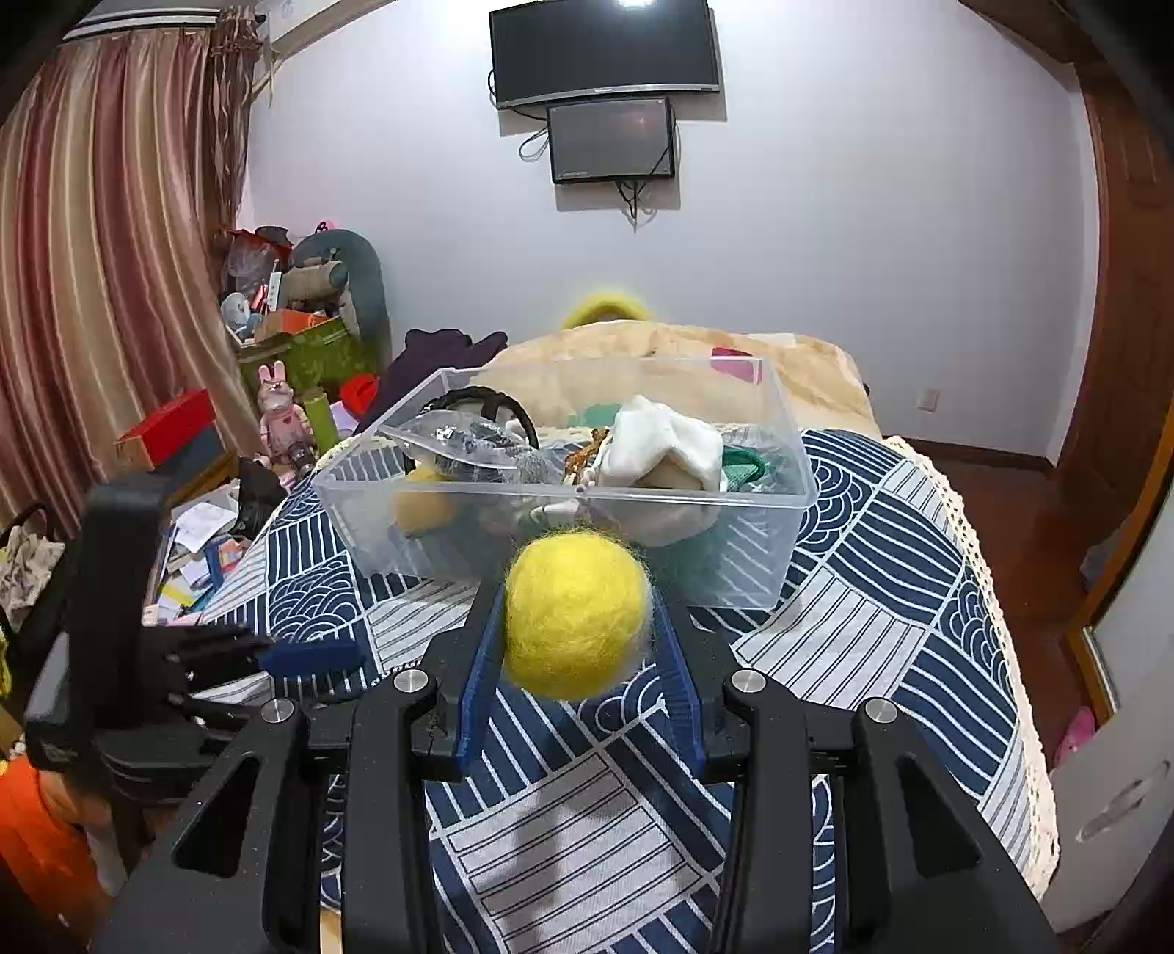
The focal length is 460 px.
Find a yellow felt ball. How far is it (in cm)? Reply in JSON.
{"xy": [577, 591], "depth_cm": 10.5}
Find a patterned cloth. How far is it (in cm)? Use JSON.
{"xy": [580, 836], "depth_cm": 13.0}
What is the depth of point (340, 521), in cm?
24.1
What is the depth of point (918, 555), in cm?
19.3
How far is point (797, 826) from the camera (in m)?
0.042
